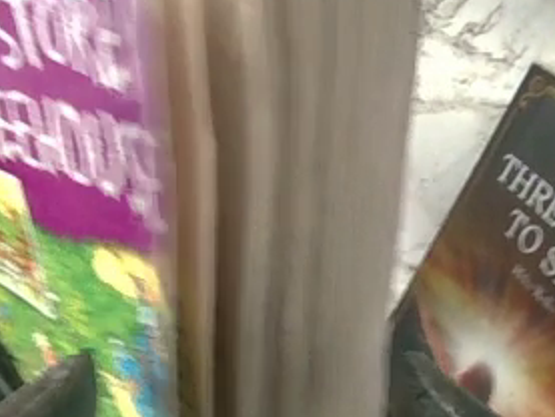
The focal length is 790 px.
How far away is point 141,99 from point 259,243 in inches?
1.08

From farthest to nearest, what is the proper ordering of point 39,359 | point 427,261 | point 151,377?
point 427,261, point 39,359, point 151,377

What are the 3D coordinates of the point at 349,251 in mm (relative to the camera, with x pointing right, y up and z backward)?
(13, -8, -141)

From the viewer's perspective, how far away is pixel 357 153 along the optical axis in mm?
134

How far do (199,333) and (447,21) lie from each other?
0.370 meters

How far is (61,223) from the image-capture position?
0.476ft

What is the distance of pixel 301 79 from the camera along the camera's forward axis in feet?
0.380

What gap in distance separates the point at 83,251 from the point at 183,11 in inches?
2.16

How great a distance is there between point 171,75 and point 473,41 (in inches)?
14.01

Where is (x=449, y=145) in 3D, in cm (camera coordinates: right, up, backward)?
(9.6, 3.5, -44.2)

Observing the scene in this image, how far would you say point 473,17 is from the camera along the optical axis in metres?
0.438

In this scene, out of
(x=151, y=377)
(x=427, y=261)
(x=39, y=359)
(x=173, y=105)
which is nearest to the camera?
(x=173, y=105)

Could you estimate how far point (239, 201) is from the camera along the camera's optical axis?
0.116m

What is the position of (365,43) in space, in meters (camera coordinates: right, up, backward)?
(0.014, 0.026, -0.128)

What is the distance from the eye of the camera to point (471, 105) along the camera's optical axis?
43.2 cm

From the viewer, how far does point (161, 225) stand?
0.119 meters

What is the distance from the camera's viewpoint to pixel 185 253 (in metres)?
0.120

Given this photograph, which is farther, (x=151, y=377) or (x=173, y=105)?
(x=151, y=377)

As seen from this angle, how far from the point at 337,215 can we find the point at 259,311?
2.2 centimetres

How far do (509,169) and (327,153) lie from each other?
28.9cm

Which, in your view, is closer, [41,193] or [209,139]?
[209,139]

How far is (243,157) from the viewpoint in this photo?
11.3cm

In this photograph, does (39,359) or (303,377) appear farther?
(39,359)
